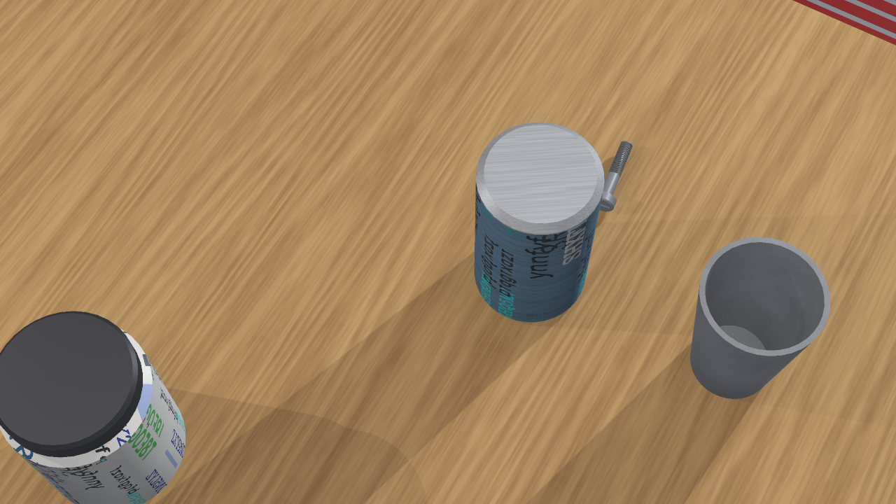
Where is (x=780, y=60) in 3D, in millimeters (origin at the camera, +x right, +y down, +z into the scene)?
(215, -124, 828)

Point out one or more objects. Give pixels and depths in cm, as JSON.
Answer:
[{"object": "bolt", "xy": [614, 176], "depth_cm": 77.8}, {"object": "can", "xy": [535, 220], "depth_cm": 64.1}]

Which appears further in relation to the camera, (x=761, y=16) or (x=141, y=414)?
(x=761, y=16)

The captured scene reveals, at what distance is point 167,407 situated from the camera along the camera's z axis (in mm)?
672

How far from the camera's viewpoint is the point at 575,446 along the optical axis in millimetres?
716

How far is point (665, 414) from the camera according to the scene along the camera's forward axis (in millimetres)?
724

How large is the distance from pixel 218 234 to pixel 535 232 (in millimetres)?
228

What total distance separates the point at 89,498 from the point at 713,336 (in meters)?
0.336

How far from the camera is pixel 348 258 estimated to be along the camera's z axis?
2.522 ft

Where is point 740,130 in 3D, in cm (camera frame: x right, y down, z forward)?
(18.4, -7.6, 80.5)

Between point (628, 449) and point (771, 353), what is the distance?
0.372ft

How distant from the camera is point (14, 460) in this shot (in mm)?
716

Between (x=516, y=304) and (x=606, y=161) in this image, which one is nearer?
(x=516, y=304)

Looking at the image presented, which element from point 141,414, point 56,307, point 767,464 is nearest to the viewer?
point 141,414

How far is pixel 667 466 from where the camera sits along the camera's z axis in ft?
2.330

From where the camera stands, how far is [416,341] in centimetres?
74.5

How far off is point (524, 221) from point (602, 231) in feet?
0.474

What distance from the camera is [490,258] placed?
2.276ft
